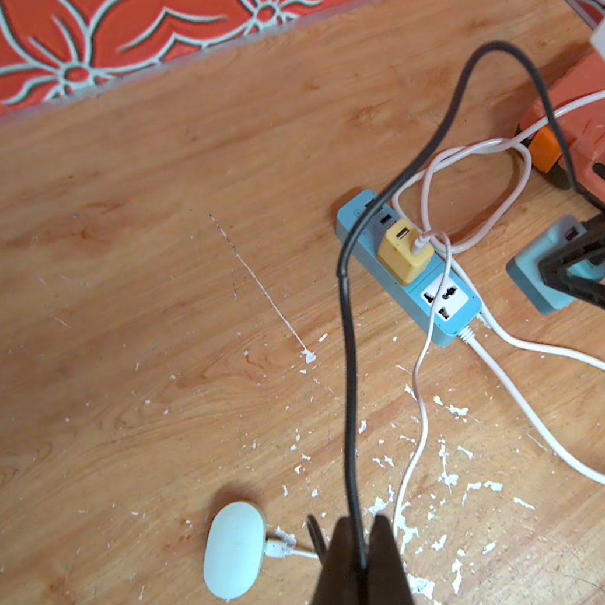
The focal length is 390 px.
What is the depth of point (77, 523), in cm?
30.6
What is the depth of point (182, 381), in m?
0.35
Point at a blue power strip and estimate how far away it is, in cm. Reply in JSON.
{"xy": [461, 307], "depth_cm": 36.0}
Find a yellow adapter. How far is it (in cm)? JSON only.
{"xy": [406, 263], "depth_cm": 32.5}
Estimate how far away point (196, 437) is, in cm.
33.3
